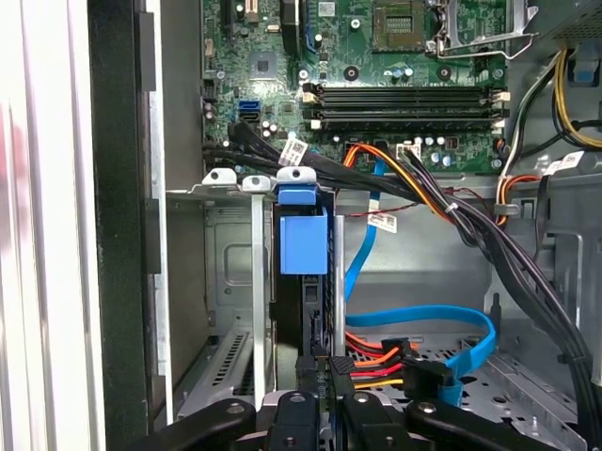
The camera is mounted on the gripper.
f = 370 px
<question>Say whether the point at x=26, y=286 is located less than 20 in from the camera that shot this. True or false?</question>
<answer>true</answer>
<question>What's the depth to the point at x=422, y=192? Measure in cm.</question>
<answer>Somewhere near 25.0 cm.</answer>
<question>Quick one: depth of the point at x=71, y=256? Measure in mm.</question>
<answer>It's about 330 mm away.</answer>
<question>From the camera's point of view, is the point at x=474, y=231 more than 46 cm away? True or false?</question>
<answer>false</answer>
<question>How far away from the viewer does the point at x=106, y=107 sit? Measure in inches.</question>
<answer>Around 5.8 in.</answer>
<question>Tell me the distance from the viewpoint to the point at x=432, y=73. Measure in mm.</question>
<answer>Maybe 301 mm.</answer>
